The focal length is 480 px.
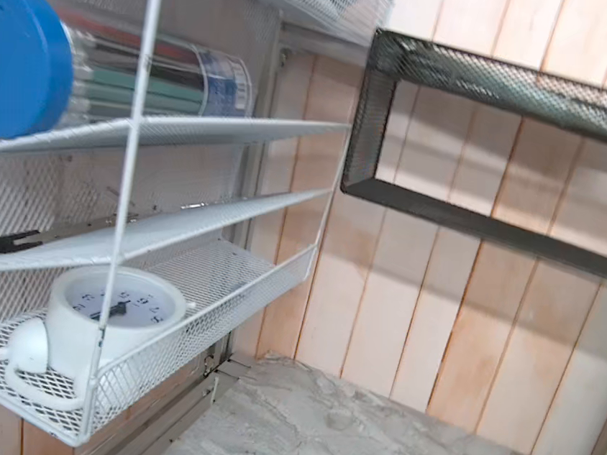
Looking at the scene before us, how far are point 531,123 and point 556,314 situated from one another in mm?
199

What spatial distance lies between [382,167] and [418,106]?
7.2cm

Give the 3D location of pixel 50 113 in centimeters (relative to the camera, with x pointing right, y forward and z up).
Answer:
(-11.1, 24.6, 4.7)

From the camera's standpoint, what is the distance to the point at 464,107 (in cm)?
49.0

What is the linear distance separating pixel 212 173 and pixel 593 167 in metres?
0.39

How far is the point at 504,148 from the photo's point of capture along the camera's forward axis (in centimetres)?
48.2

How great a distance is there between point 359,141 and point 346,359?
299 millimetres

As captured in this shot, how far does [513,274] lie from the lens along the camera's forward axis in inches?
20.08

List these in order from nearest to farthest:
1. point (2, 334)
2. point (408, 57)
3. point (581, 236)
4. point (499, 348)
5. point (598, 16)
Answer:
point (2, 334) → point (408, 57) → point (598, 16) → point (581, 236) → point (499, 348)

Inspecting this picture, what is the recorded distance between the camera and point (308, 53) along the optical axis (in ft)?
1.77

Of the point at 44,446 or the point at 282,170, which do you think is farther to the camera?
the point at 282,170

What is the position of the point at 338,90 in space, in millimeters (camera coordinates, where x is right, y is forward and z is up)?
(42, 538, 138)

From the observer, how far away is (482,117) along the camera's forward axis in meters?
0.48

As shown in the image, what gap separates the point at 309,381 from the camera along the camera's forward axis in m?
0.59

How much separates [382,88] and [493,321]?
27.9 centimetres

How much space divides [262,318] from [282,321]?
0.03 meters

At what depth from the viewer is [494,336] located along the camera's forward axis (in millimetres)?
528

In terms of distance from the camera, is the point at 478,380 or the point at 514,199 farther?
the point at 478,380

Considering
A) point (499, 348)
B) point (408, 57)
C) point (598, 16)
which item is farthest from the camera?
point (499, 348)

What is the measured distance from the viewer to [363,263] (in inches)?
22.76

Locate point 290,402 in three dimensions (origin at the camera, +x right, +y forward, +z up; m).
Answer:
(-0.012, 0.548, -0.188)

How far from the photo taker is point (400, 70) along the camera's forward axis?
420 millimetres

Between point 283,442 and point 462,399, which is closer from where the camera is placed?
point 283,442
